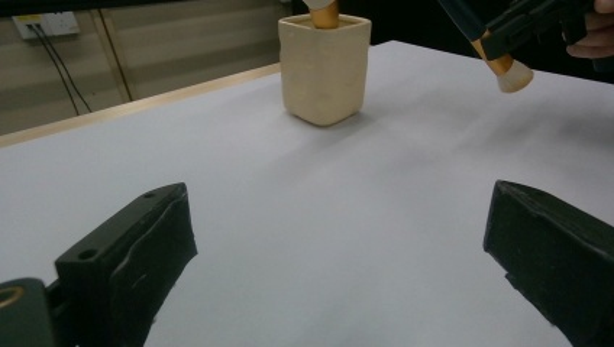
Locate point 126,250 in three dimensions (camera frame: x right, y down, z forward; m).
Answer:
(-0.037, 0.016, 0.063)

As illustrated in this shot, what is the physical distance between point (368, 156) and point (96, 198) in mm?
252

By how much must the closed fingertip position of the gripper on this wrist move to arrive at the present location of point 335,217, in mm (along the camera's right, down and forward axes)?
(12, 27, 135)

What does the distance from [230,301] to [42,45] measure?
1398 mm

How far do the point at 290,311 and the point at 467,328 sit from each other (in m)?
0.100

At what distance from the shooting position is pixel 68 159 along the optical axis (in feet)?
1.037

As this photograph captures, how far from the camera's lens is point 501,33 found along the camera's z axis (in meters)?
0.281

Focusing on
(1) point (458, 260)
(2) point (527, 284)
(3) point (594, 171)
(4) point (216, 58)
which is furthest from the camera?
(4) point (216, 58)

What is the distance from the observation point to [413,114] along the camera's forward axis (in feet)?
1.303

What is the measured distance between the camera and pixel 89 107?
1301mm

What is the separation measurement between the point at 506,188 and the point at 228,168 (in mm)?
255

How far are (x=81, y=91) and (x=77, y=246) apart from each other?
151.8 cm

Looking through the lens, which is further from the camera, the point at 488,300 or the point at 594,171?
the point at 594,171

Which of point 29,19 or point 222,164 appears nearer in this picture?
point 222,164

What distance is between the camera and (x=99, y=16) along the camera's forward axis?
120.8cm

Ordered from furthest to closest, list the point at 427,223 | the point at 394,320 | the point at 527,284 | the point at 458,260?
the point at 427,223 → the point at 458,260 → the point at 394,320 → the point at 527,284

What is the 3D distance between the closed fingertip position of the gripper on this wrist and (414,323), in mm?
114

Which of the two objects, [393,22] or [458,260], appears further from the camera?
[393,22]

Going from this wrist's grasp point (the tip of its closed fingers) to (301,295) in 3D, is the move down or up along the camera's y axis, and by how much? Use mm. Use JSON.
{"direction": "down", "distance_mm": 67}

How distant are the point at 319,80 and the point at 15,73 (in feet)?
4.282

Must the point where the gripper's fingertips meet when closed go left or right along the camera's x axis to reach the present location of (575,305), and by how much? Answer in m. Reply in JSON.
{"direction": "right", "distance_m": 0.046}

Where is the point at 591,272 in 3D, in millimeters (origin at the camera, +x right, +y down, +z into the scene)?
(56, 19, 61)

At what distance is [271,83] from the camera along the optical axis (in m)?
0.490

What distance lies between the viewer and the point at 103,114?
1.483ft

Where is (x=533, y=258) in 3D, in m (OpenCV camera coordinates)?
(0.054, 0.020, 0.075)

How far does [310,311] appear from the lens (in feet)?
0.604

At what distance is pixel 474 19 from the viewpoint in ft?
0.932
